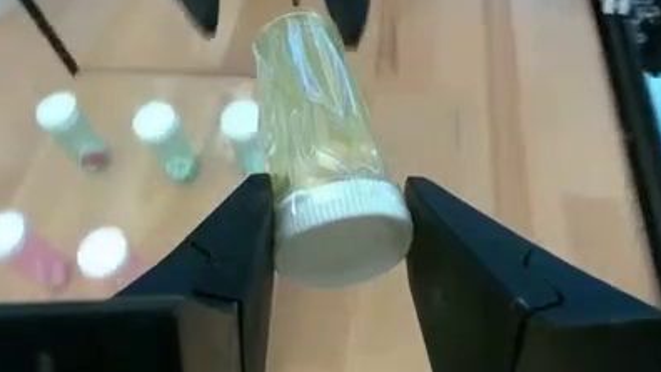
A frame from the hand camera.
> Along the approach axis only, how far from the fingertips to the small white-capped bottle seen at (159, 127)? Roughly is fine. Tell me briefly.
The small white-capped bottle seen at (159, 127) is 209 mm ahead.
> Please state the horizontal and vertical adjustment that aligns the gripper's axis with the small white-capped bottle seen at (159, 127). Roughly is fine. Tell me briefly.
It's 93 mm left and 62 mm down.
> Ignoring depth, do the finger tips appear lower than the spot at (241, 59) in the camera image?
Yes.
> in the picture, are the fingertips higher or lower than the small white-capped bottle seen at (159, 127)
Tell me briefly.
The fingertips are lower in the picture.
